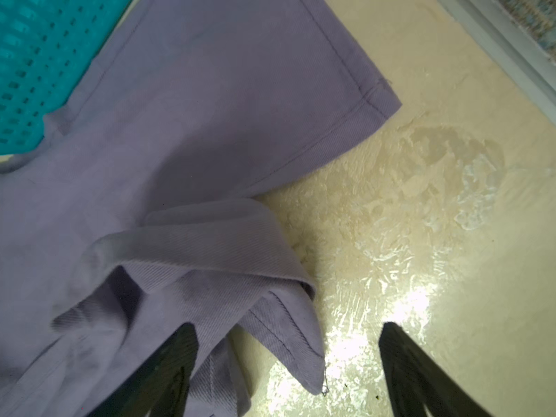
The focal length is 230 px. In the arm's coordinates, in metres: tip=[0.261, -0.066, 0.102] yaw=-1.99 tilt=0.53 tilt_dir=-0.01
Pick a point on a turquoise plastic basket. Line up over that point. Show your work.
Turquoise plastic basket: at (29, 44)
Where the gripper would land: (315, 278)
Error right in the picture ≈ -0.203 m
Error up in the picture ≈ 0.160 m
Picture right, in the arm's axes = (cos(yaw), sin(yaw)) = (cos(-1.99), sin(-1.99)) = (-0.407, -0.913)
Picture up, in the arm's axes = (-sin(yaw), cos(yaw)) = (0.913, -0.407)
Move = error right × picture right + error up × picture up = -0.203 × (-0.407, -0.913) + 0.160 × (0.913, -0.407) = (0.229, 0.120) m
Goal = tip + move = (0.261, -0.066) + (0.229, 0.120) = (0.490, 0.054) m
Distance to move = √(0.229² + 0.120²) = 0.259 m
Already lined up (within 0.02 m)? 0.259 ≥ 0.02, so no
